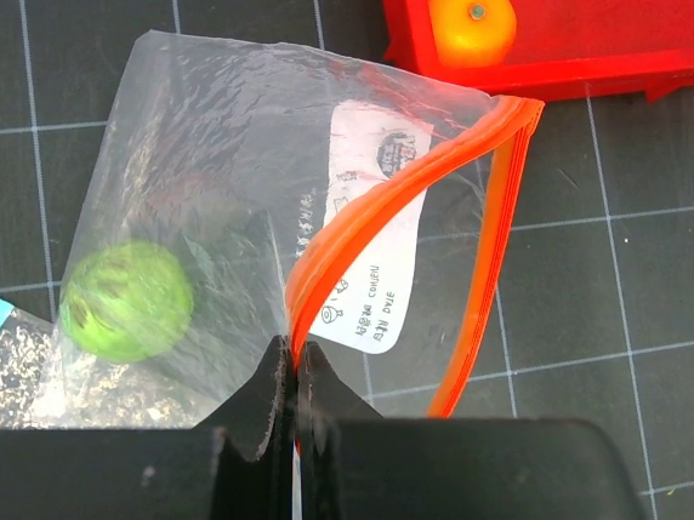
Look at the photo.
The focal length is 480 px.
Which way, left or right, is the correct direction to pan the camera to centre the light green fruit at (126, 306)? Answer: left
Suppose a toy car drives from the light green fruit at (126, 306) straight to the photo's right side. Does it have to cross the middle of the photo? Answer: yes
